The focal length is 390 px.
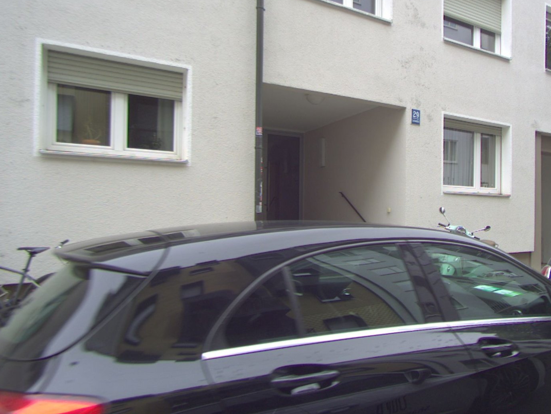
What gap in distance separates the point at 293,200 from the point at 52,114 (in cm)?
673

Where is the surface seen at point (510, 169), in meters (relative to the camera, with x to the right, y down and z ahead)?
(5.05, -0.78, 7.92)

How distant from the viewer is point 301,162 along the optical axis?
10446 mm

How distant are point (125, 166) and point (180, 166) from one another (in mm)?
645

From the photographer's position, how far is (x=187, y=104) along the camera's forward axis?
5.33 metres

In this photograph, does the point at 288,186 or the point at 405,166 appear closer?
the point at 405,166

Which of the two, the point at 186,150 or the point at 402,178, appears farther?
the point at 402,178

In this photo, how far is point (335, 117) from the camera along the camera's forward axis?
8.84m

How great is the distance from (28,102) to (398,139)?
537 centimetres

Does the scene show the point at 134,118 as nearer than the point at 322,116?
Yes

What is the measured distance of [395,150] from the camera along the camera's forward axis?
688cm

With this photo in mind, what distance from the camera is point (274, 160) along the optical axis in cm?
1237

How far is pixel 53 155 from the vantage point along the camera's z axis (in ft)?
15.7

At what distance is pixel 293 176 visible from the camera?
10881 mm

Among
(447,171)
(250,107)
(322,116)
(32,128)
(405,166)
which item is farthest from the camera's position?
(322,116)

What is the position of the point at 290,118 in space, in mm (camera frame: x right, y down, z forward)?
(367, -2003, 9218)

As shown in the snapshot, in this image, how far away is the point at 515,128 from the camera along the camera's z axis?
796cm

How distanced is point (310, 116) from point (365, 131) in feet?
5.37

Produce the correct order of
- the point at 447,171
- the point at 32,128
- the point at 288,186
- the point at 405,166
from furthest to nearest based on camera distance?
the point at 288,186
the point at 447,171
the point at 405,166
the point at 32,128

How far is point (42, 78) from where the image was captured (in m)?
4.89

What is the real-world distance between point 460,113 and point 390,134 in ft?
5.21

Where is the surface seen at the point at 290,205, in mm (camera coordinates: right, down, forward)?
(444, -39, 11218)

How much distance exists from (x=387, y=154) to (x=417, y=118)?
2.65 ft
